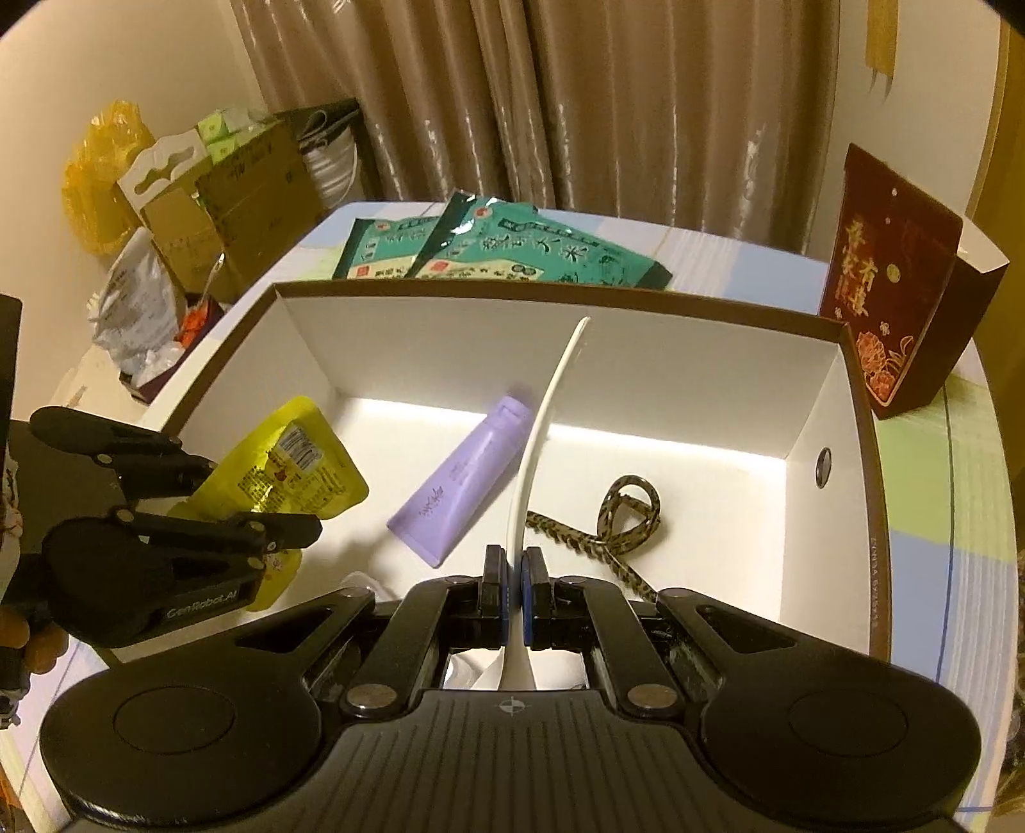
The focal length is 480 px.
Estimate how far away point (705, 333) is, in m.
0.220
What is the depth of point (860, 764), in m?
0.035
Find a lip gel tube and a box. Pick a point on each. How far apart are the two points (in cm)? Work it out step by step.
Lip gel tube: at (439, 510), depth ≈ 28.6 cm
Box: at (898, 313), depth ≈ 22.8 cm
Offset across the image ≈ 32.2 cm
Depth offset = 28.6 - 22.8 = 5.8 cm
Total distance = √(offset across the image² + depth offset²) = √(32.2² + 5.8²) = 32.7 cm
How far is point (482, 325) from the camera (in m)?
0.264
